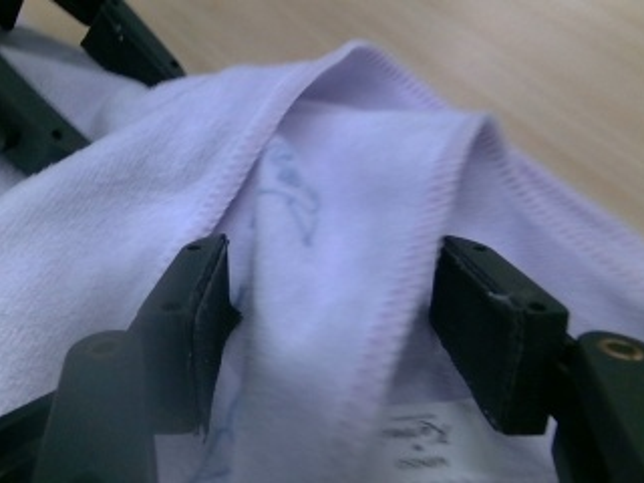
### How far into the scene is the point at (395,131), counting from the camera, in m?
0.117 m

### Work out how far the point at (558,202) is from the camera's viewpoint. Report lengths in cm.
13.2 cm

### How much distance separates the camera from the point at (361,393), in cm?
7.7 cm

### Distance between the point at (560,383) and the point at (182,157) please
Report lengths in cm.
9.6 cm

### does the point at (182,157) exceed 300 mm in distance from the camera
no

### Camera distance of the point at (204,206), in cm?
10.2 cm

